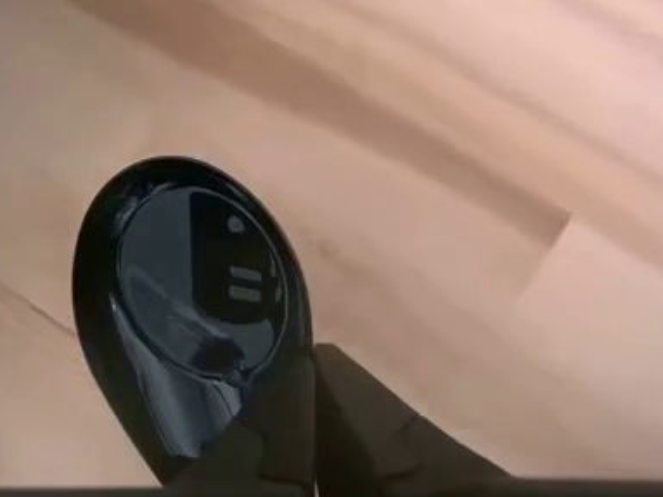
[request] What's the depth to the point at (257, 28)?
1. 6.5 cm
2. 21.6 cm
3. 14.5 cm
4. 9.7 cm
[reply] 2.
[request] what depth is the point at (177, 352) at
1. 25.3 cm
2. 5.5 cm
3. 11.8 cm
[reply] 3.
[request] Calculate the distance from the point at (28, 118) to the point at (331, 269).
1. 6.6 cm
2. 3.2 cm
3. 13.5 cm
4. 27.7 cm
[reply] 3.
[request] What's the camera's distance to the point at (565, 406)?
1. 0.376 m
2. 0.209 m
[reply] 2.
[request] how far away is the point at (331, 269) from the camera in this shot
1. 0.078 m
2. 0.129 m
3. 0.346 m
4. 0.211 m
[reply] 4.
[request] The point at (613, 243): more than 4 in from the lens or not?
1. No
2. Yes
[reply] 2.
